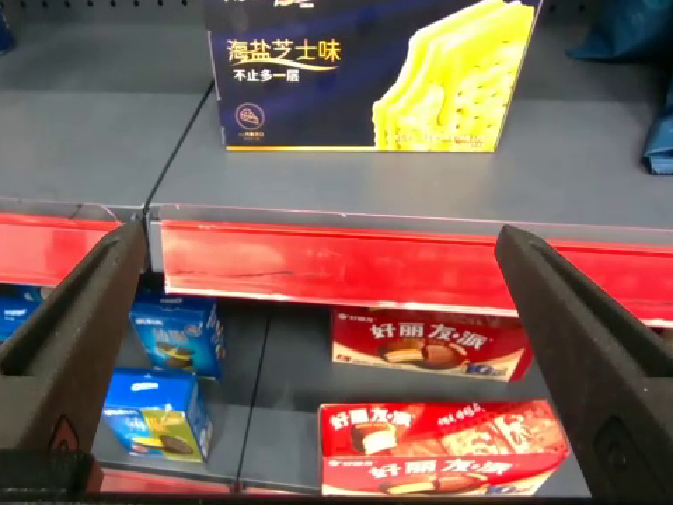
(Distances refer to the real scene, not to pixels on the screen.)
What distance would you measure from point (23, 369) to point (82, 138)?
271mm

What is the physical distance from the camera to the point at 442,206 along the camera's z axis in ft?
0.88

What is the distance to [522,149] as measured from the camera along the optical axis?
1.058 feet

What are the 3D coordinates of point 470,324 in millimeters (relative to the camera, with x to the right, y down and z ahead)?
(165, 90, 592)

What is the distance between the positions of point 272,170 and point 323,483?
36.7cm

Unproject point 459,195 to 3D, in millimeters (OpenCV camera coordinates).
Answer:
(71, -34, 278)

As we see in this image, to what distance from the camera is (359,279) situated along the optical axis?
0.868 feet

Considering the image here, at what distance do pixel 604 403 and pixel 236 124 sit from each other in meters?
0.26

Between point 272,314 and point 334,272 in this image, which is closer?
point 334,272

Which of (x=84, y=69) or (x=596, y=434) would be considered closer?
(x=596, y=434)

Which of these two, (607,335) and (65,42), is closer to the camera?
(607,335)

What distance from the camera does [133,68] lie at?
370 millimetres

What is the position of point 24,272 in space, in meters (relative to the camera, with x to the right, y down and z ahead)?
(-0.187, 0.012, 0.257)

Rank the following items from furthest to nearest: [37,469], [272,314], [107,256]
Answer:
[272,314] > [107,256] > [37,469]

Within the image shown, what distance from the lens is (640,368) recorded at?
0.281ft

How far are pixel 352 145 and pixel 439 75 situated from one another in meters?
0.07

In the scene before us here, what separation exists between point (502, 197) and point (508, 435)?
33.4cm

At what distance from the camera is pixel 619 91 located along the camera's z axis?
39.5cm

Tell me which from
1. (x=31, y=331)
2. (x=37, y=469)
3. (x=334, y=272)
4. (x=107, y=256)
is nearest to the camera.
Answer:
(x=37, y=469)

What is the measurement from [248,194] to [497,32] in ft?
0.56

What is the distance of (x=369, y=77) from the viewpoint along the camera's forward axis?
282mm

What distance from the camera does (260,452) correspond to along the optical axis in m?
0.57

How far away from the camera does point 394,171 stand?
29.2 cm
